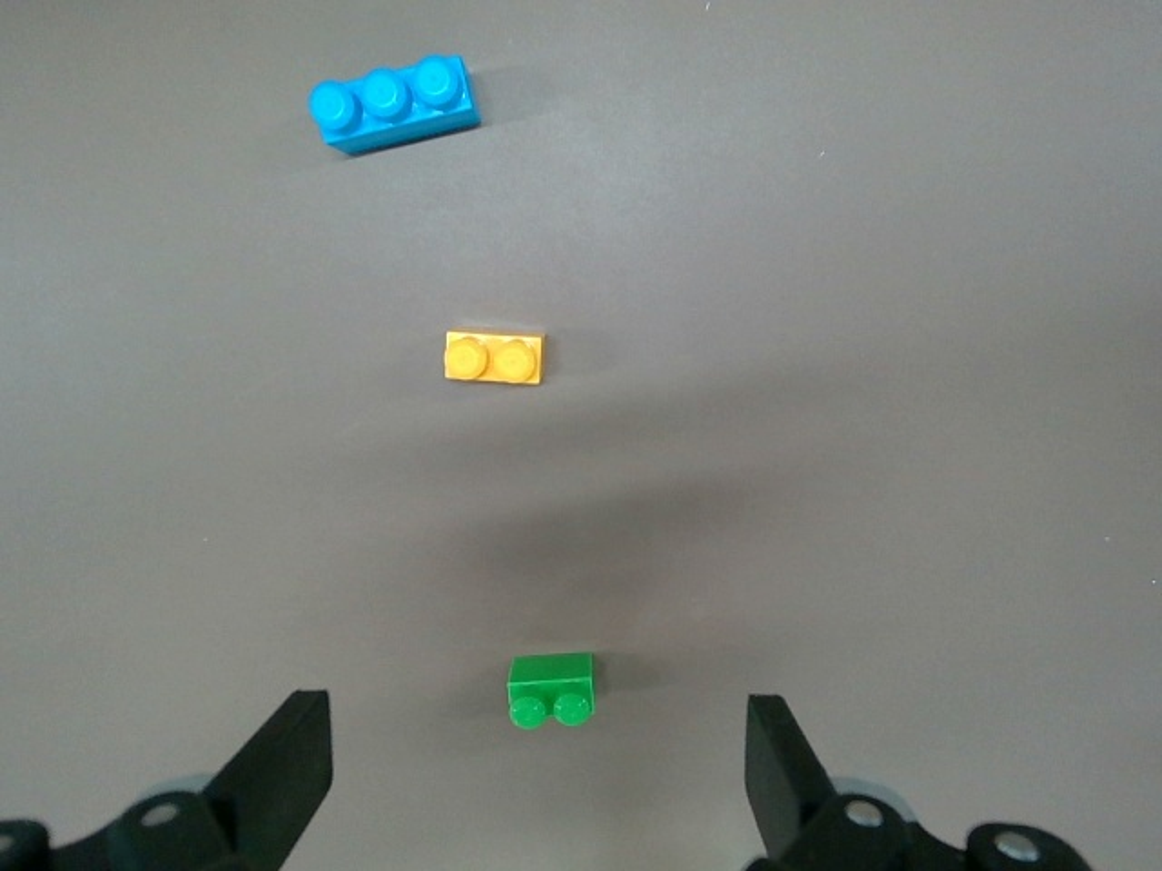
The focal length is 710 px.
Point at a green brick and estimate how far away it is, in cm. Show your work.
Pixel: (547, 685)
Opposite edges: (508, 693), (591, 689)
Apparent span = sqrt((591 - 508)**2 + (693 - 689)**2) = 83 px
Physical span ~ 6.1 cm
Depth = focal length * physical span / apparent span = 710 * 6.1 / 83 = 52.2 cm
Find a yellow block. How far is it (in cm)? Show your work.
Pixel: (505, 358)
Opposite edges: (445, 355), (541, 359)
Apparent span = sqrt((541 - 445)**2 + (359 - 355)**2) = 96 px
Physical span ~ 6.2 cm
Depth = focal length * physical span / apparent span = 710 * 6.2 / 96 = 45.9 cm
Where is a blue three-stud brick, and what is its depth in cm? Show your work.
Pixel: (389, 107)
Opposite edges: (318, 123), (468, 87)
Apparent span = sqrt((468 - 318)**2 + (123 - 87)**2) = 154 px
Physical span ~ 9.1 cm
Depth = focal length * physical span / apparent span = 710 * 9.1 / 154 = 42.0 cm
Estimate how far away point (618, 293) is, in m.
0.49
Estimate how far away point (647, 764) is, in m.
0.58
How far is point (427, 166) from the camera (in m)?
0.47
